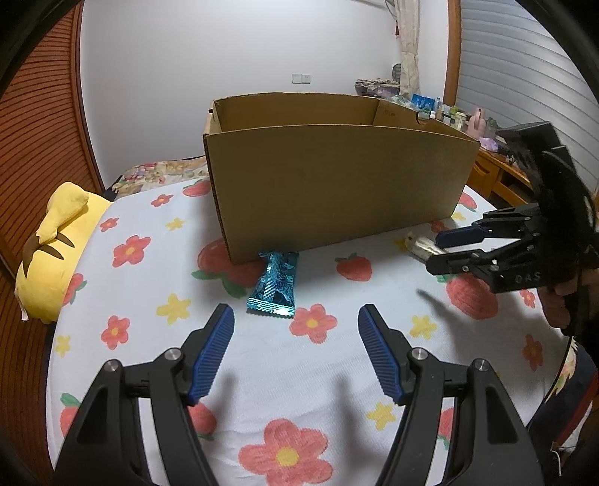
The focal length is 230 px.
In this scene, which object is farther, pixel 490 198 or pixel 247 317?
pixel 490 198

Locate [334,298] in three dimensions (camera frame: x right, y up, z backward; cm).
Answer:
(3.1, -4.2, -18.6)

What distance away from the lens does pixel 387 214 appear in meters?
0.227

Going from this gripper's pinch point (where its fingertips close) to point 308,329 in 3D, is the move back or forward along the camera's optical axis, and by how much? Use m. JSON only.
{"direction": "forward", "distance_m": 0.034}

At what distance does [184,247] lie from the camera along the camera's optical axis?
226 millimetres

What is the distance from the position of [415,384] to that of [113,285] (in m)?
0.261

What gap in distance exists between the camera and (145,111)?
134.2 cm

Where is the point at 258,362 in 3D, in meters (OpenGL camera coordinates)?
(-0.027, -0.080, -0.144)

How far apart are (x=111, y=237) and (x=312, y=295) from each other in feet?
0.894

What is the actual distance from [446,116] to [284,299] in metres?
1.940

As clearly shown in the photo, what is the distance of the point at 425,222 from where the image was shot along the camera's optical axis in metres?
0.266

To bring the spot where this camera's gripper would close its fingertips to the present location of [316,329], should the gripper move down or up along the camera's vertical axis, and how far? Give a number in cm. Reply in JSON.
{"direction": "down", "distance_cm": 2.6}

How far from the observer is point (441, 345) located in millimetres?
149

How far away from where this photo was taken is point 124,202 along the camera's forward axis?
0.976 ft

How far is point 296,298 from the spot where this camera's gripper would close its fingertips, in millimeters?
56

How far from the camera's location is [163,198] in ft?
0.991

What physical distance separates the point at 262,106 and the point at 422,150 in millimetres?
257

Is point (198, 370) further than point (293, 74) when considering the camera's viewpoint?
No

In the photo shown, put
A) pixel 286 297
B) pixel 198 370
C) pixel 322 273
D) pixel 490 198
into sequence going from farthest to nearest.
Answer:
pixel 490 198 → pixel 322 273 → pixel 286 297 → pixel 198 370

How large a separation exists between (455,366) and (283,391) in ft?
0.354

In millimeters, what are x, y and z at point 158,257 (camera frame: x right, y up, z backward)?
(-148, -9, -213)

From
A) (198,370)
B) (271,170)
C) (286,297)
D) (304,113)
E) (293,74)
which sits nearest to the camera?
(198,370)

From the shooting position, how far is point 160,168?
1.026 m

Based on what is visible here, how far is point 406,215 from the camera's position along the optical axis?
0.241 metres

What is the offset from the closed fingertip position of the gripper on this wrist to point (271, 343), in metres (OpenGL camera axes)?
(-0.019, -0.034, -0.025)

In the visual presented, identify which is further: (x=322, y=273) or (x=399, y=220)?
(x=399, y=220)

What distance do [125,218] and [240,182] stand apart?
24.0 centimetres
